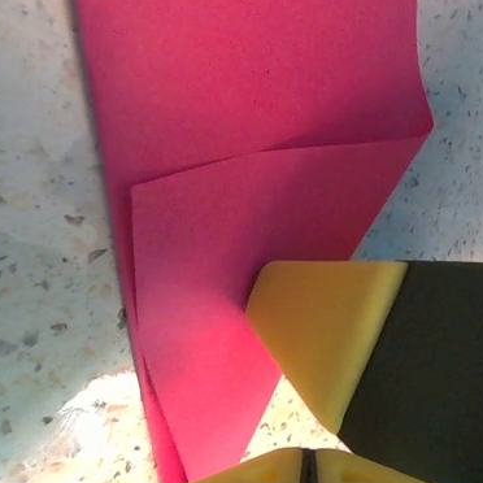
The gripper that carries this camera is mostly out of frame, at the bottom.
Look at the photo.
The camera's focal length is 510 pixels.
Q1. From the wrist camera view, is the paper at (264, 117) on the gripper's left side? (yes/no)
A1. yes

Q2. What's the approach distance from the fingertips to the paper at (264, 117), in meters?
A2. around 0.05 m

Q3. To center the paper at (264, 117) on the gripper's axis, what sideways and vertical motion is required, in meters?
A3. left by 0.01 m, up by 0.06 m

